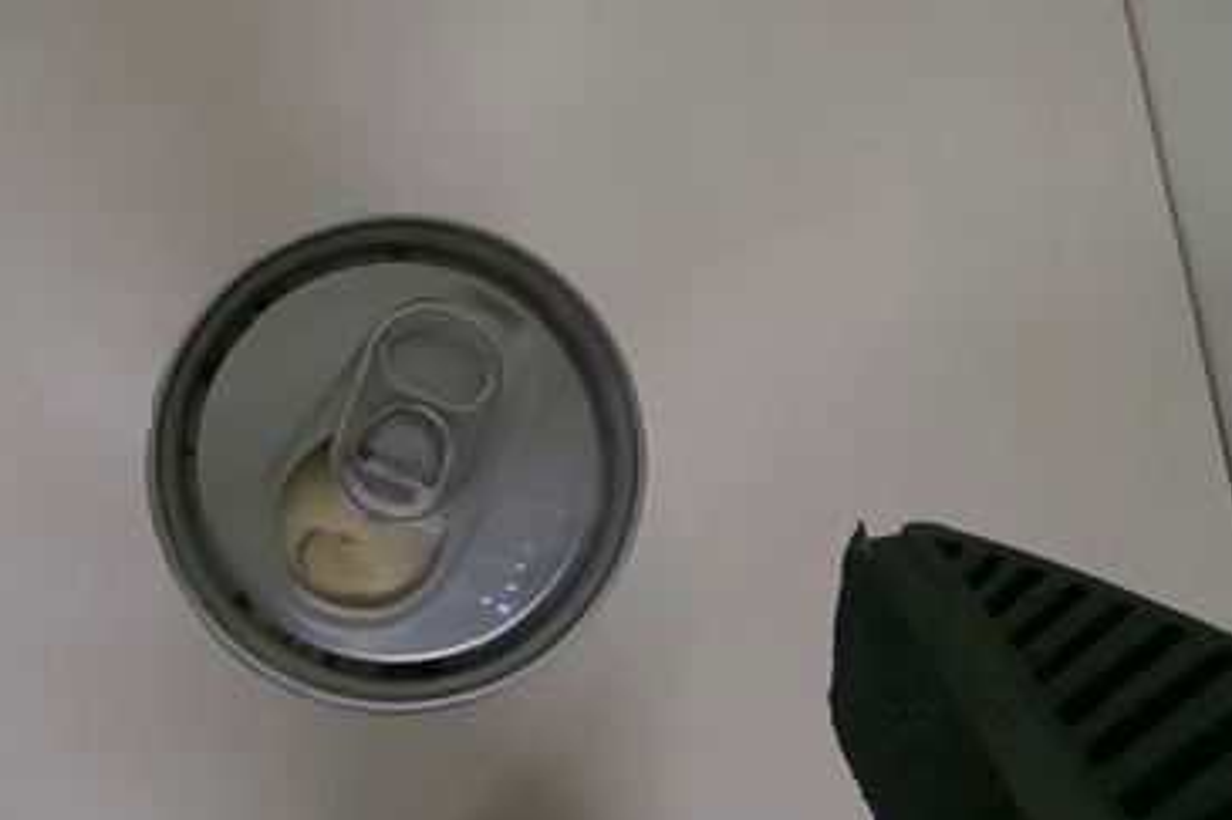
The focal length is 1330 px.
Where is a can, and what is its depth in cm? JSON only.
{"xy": [396, 450], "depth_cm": 14.6}
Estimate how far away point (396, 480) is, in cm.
14.7
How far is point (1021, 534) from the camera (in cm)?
30.8
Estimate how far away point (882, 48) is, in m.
0.306
